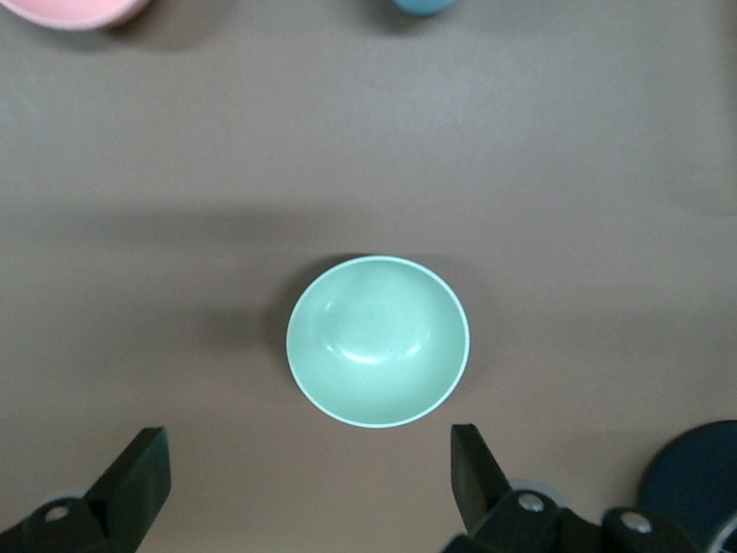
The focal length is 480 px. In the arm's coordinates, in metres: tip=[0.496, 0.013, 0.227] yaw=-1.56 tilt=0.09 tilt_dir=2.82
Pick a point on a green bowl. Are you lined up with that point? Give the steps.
Green bowl: at (377, 330)
Going straight down, the gripper lands at: (334, 279)
Error right in the image ~ 0.035 m
Error up in the image ~ -0.046 m
Image right, in the arm's axes = (cos(yaw), sin(yaw)) = (cos(-1.56), sin(-1.56)) = (0.011, -1.000)
Image up, in the arm's axes = (-sin(yaw), cos(yaw)) = (1.000, 0.011)
Move = error right * image right + error up * image up = 0.035 * (0.011, -1.000) + (-0.046) * (1.000, 0.011) = (-0.046, -0.036) m
Target = tip + move = (0.496, 0.013) + (-0.046, -0.036) = (0.450, -0.023) m
Length of the move = sqrt((-0.046)**2 + (-0.036)**2) = 0.058 m
Lined up (within 0.02 m)? 0.058 >= 0.02, so no
